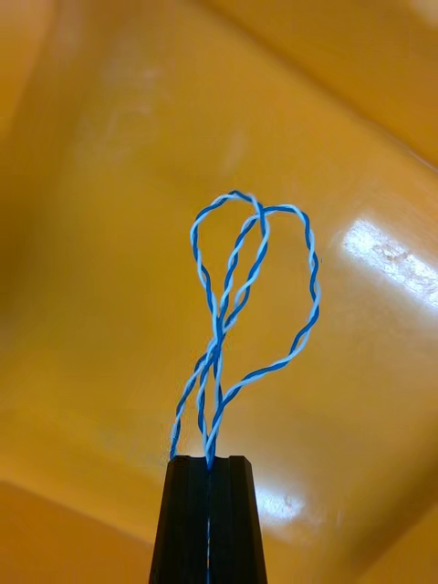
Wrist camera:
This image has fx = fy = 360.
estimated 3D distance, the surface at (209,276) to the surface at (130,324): 47 mm
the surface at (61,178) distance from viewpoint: 161 mm
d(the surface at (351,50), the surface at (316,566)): 293 mm
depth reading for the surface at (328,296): 177 mm
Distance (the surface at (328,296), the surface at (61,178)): 137 mm
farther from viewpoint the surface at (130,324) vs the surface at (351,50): the surface at (130,324)
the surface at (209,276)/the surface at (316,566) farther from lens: the surface at (316,566)
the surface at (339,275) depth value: 174 mm
